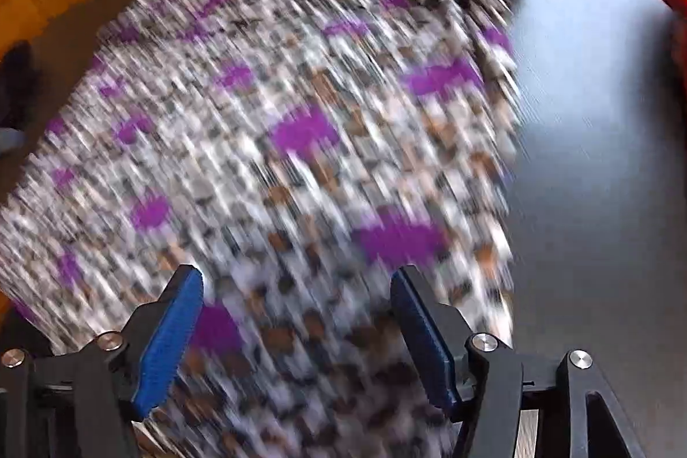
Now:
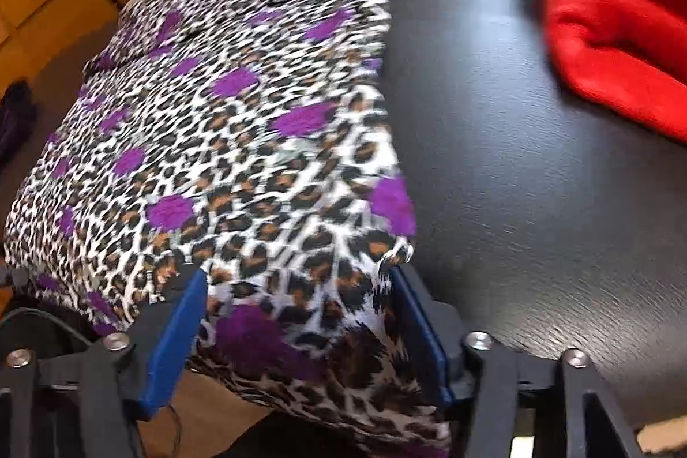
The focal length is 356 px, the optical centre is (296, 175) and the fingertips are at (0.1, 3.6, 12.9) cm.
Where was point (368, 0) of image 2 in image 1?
[494, 50]
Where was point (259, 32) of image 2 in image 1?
[339, 49]
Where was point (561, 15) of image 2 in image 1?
out of view
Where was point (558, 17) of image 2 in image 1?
out of view
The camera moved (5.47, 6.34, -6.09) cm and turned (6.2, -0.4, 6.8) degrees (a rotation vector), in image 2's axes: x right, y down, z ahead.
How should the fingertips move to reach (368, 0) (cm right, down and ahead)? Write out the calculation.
Match in image 1: (494, 50)
Lens distortion: too large to triangulate
Estimated depth ≈ 23.8 cm
Right of the camera ≈ 5.4 cm
Down from the camera ≈ -13.0 cm
Offset = (right, down, depth) - fingertips = (5.4, -13.0, 23.8) - (0.1, 3.6, 12.9) = (5.3, -16.6, 10.9) cm
Between the fingers? no
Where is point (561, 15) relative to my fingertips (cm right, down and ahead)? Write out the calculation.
Match in image 1: out of view, so can't triangulate
Estimated depth ≈ 14.2 cm
Right of the camera ≈ 14.8 cm
Down from the camera ≈ -9.0 cm
Offset = (right, down, depth) - fingertips = (14.8, -9.0, 14.2) - (0.1, 3.6, 12.9) = (14.7, -12.6, 1.3) cm
Between the fingers? no
